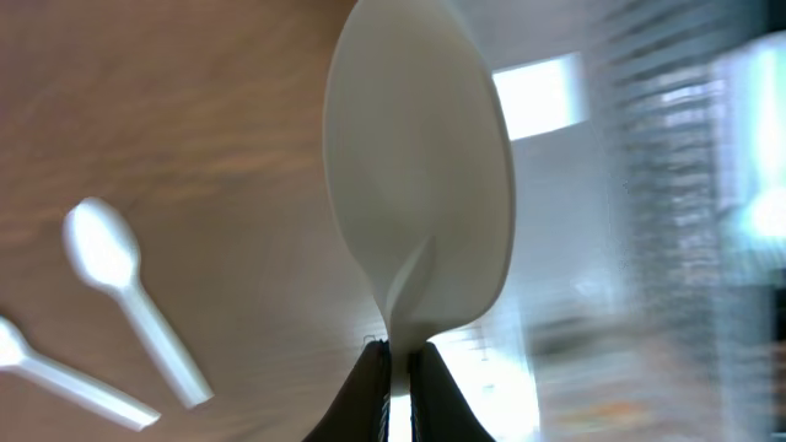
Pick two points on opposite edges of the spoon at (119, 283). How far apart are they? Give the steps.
True size ≈ 14.9 cm
Edges: (79, 203), (171, 385)
Size in pixels = √((171 - 79)² + (385 - 203)²) = 204 px
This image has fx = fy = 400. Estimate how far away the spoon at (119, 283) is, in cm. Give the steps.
Distance = focal length · true size / size in pixels = 400 · 14.9 / 204 = 29.2 cm
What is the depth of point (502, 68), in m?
0.273
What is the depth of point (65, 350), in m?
0.296
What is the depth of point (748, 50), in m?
0.274
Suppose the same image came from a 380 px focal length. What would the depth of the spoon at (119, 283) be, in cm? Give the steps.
Distance = focal length · true size / size in pixels = 380 · 14.9 / 204 = 27.8 cm
